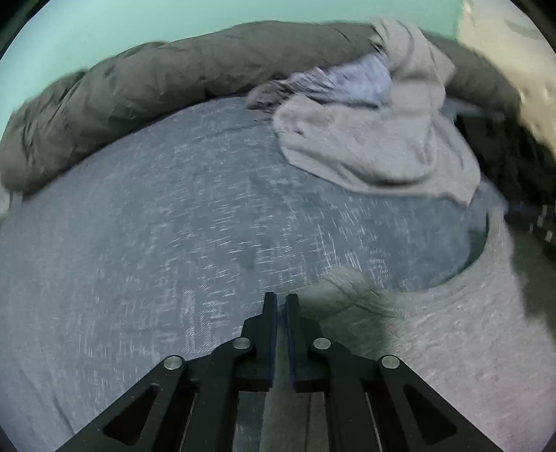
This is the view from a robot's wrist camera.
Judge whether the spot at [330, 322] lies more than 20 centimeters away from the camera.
no

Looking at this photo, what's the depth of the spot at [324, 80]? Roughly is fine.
31 centimeters

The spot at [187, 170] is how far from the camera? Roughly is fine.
27 centimeters

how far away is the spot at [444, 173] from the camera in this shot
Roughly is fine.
24 centimeters

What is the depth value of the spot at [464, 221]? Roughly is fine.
20 centimeters

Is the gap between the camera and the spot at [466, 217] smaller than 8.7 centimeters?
no

